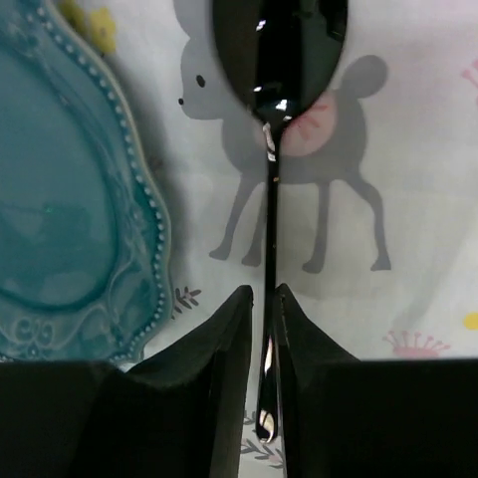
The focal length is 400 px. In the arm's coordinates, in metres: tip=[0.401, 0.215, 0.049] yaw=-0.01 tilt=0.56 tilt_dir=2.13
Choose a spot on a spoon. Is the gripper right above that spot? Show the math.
Spoon: pixel (280, 47)
Where the gripper would land: (272, 279)
Offset right in the picture ≈ 0.006 m
Offset up in the picture ≈ 0.084 m
Picture right, in the arm's axes = (cos(yaw), sin(yaw)) = (cos(-0.01), sin(-0.01)) = (1.000, -0.010)
Picture up, in the arm's axes = (-sin(yaw), cos(yaw)) = (0.010, 1.000)
Move = offset right × picture right + offset up × picture up = 0.006 × (1.000, -0.010) + 0.084 × (0.010, 1.000) = (0.007, 0.084) m
Target = tip + move = (0.401, 0.215) + (0.007, 0.084) = (0.408, 0.299) m
Distance to move = √(0.007² + 0.084²) = 0.084 m
Lined up (within 0.02 m)? 0.084 ≥ 0.02, so no
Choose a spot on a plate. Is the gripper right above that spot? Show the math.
Plate: pixel (63, 246)
Where the gripper would land: (272, 279)
Offset right in the picture ≈ -0.104 m
Offset up in the picture ≈ 0.003 m
Picture right, in the arm's axes = (cos(yaw), sin(yaw)) = (cos(-0.01), sin(-0.01)) = (1.000, -0.010)
Picture up, in the arm's axes = (-sin(yaw), cos(yaw)) = (0.010, 1.000)
Move = offset right × picture right + offset up × picture up = -0.104 × (1.000, -0.010) + 0.003 × (0.010, 1.000) = (-0.104, 0.004) m
Target = tip + move = (0.401, 0.215) + (-0.104, 0.004) = (0.297, 0.219) m
Distance to move = √((-0.104)² + 0.004²) = 0.104 m
Lined up (within 0.02 m)? 0.104 ≥ 0.02, so no
